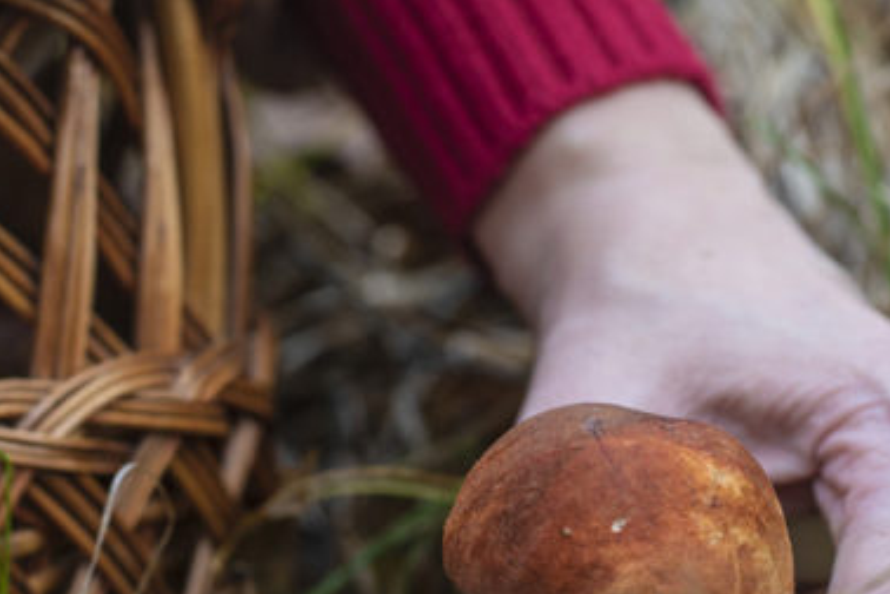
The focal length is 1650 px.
what depth is the mushroom cap at (x=625, y=526) at
[cm] Format: JSON
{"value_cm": 27.3}
